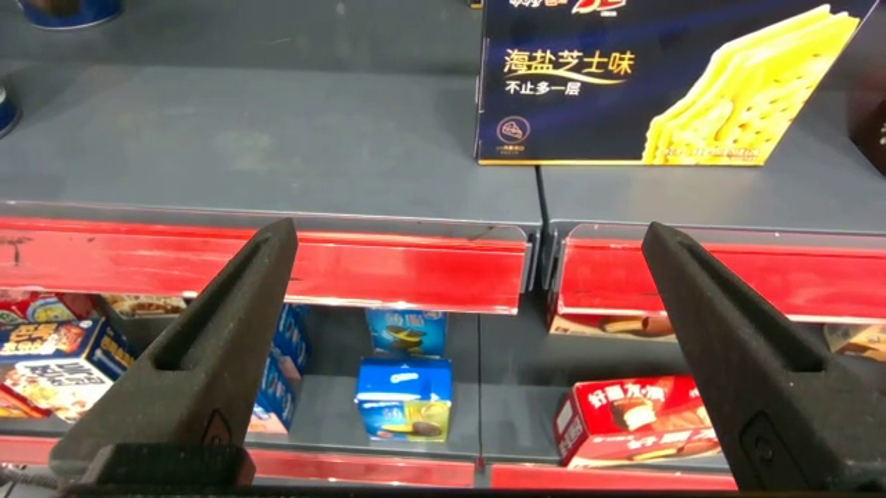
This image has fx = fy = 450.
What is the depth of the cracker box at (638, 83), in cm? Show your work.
Physical span: about 15.6 cm
Edges: (481, 83), (817, 83)
Apparent span = 817 - 481 = 336 px
Depth = focal length * physical span / apparent span = 450 * 15.6 / 336 = 20.9 cm
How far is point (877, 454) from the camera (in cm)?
6.3
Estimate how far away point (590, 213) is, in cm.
22.5
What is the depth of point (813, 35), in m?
0.19
